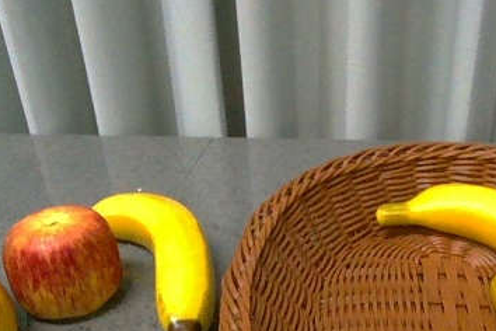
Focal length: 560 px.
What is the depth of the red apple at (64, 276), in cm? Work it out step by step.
Actual size ≈ 7.0 cm
Endpoints: (52, 208), (72, 317)
Apparent size = √((72 - 52)² + (317 - 208)²) = 111 px
Distance from the camera = focal length · actual size / apparent size = 560 · 7.0 / 111 = 35.3 cm
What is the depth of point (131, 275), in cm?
39.4
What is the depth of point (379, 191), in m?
0.42
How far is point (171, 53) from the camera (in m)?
0.63
